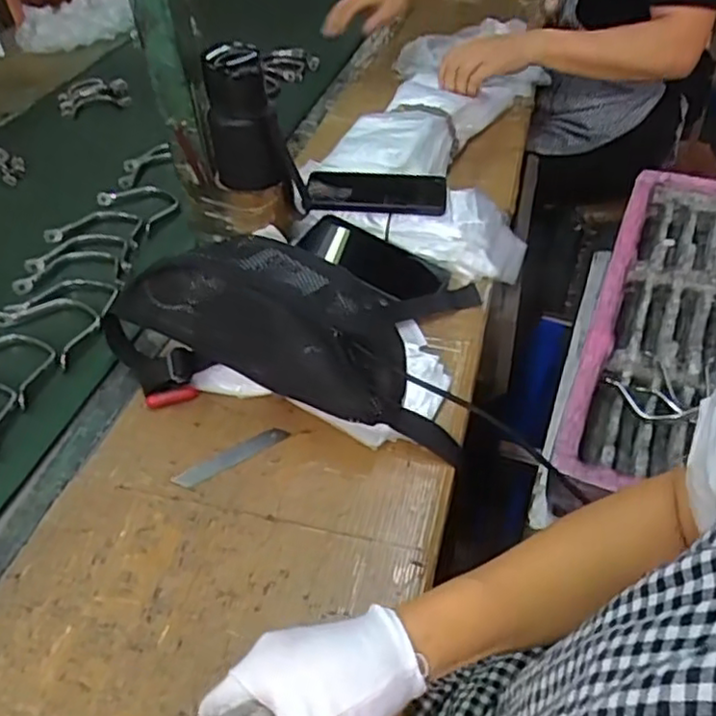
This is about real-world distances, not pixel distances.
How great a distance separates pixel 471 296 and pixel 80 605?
18.35 inches

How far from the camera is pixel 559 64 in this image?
1.002m

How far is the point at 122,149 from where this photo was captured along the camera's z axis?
40.68 inches

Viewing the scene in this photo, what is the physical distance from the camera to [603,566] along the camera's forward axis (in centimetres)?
38.8

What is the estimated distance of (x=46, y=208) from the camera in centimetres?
89.9

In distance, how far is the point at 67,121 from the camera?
1.113m

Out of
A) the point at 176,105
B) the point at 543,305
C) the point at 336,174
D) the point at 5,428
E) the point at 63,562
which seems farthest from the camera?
the point at 543,305

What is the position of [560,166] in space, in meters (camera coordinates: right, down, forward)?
(0.368, -0.348, 1.210)

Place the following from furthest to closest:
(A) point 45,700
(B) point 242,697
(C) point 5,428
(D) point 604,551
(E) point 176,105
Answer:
(E) point 176,105
(C) point 5,428
(A) point 45,700
(D) point 604,551
(B) point 242,697

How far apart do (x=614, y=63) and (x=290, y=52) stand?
0.606 meters

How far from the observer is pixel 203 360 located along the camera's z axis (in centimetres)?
62.8

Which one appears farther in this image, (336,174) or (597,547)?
(336,174)

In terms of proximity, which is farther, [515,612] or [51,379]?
[51,379]

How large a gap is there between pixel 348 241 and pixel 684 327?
17.94 inches

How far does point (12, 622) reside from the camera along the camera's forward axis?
48.9 cm

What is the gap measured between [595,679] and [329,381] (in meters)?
0.351

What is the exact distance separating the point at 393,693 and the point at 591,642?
0.129 meters

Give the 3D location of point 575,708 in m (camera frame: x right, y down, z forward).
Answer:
(0.079, 0.128, 0.243)

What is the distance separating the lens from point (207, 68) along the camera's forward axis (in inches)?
25.99

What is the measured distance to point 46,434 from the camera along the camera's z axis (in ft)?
2.044

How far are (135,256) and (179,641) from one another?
494 millimetres

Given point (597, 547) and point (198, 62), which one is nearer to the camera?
point (597, 547)

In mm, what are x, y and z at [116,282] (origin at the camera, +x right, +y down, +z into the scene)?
(-274, -86, 771)
